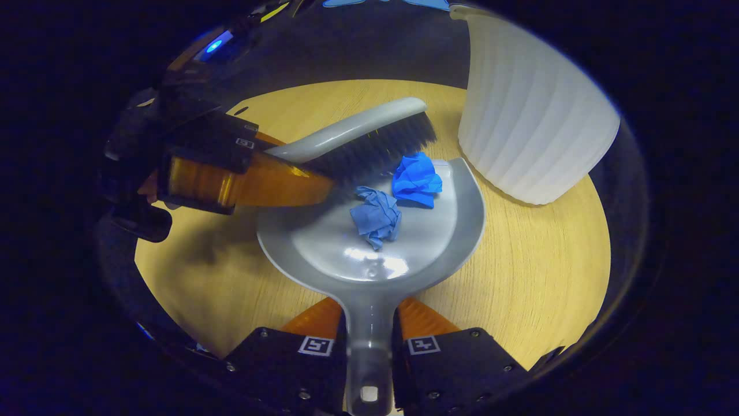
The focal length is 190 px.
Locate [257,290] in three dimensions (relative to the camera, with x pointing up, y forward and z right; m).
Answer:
(-0.100, 0.164, -0.129)

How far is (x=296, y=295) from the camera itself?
0.161 m

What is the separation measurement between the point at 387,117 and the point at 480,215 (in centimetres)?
11.9

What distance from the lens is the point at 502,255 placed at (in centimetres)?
16.0

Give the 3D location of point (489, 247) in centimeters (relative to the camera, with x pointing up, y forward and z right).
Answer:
(-4.3, 16.7, 12.9)

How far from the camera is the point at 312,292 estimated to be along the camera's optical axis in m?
0.162

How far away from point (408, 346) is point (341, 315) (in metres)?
0.053

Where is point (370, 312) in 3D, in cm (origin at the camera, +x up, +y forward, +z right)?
(-7.8, 11.0, 0.0)

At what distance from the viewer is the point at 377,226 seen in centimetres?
16.4

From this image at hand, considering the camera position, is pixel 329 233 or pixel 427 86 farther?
pixel 427 86

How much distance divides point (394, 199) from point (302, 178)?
89 mm

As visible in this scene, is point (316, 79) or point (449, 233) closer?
point (449, 233)

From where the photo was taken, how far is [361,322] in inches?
4.06

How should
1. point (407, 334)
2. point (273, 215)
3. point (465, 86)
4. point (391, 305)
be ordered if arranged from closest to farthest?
point (407, 334), point (391, 305), point (273, 215), point (465, 86)

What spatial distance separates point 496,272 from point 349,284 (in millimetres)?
150

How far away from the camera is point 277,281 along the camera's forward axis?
0.554 feet

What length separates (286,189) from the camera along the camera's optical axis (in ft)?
0.378

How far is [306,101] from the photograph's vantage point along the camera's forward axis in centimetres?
37.0

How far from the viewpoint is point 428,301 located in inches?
5.86

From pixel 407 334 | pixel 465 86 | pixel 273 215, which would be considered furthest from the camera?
pixel 465 86

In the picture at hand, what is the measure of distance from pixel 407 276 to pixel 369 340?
0.229 feet

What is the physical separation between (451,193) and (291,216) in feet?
0.542

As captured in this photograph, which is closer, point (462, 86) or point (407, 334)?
point (407, 334)
